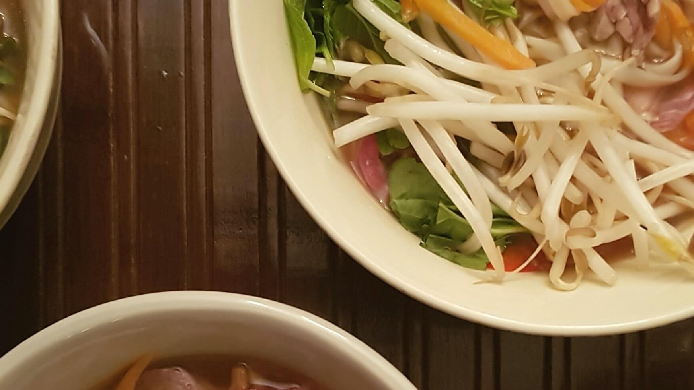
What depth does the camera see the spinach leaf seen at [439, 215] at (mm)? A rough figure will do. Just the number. 253
